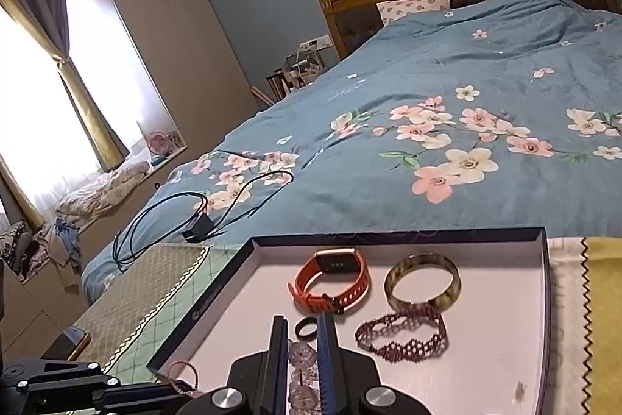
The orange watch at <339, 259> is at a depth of 341 millimetres.
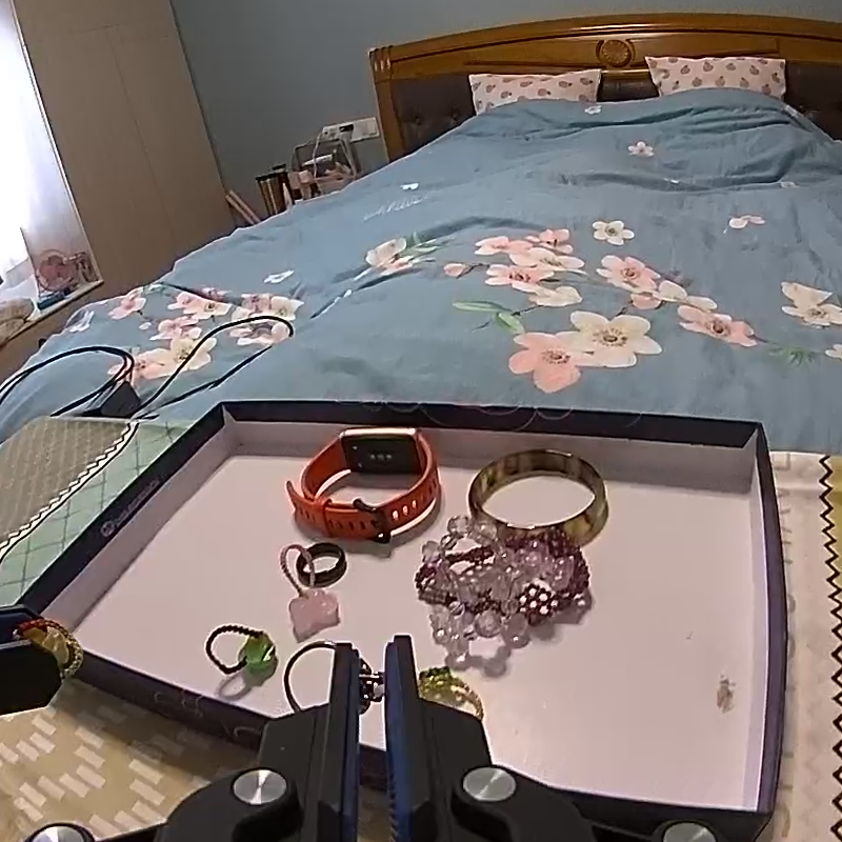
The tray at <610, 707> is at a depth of 198 millimetres.
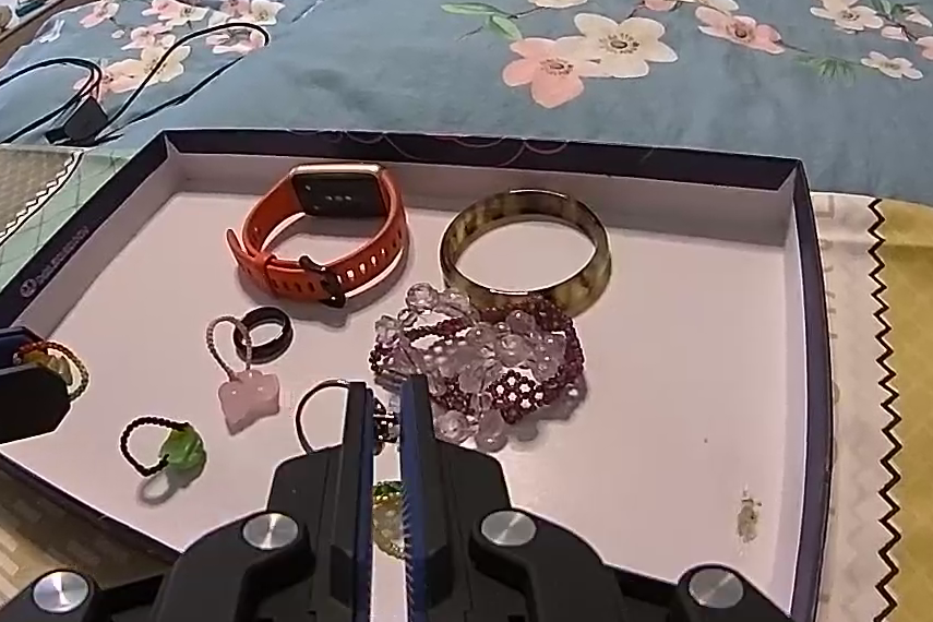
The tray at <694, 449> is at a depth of 172 millimetres.
